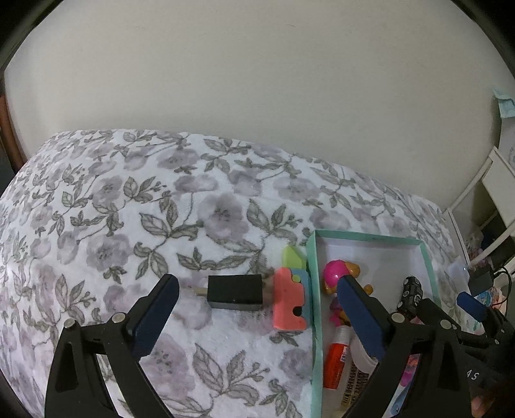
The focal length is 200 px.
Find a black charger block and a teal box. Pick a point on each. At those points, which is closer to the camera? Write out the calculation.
Black charger block: pixel (234, 292), depth: about 17.2 cm
Teal box: pixel (314, 289), depth: about 20.1 cm
Depths: 17.2 < 20.1
Answer: black charger block
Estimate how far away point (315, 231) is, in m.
0.23
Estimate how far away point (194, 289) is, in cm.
20.2
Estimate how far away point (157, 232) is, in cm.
23.5
